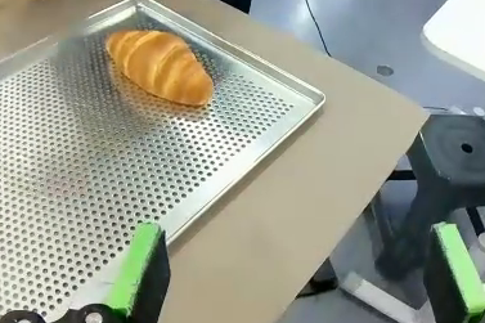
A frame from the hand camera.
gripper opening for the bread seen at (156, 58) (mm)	64
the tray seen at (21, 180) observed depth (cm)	36.1
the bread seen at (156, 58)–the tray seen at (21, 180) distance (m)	0.179
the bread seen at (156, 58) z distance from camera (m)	0.451
